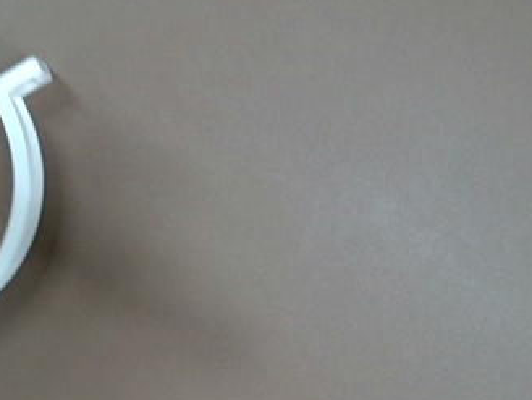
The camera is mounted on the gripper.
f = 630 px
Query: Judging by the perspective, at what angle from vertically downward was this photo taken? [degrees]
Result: 8
